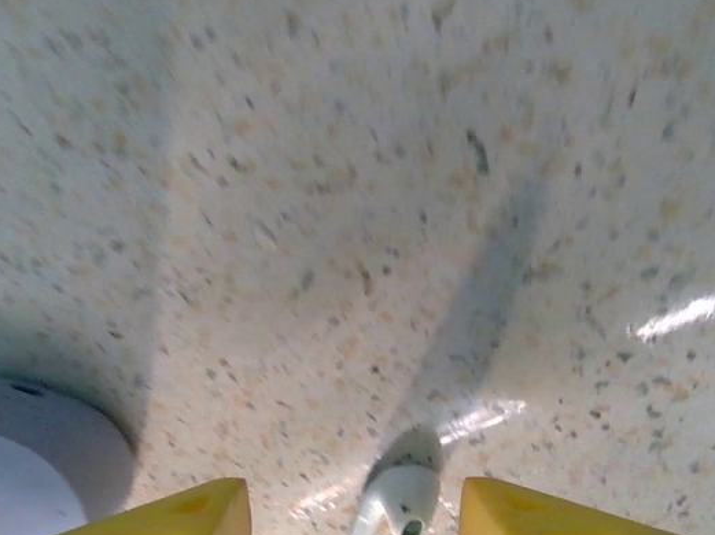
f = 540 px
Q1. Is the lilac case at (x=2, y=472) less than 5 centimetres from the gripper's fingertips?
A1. Nope.

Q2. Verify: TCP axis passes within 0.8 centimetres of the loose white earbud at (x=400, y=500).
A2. Nope.

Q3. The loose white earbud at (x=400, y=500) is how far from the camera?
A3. Approximately 11.7 centimetres.

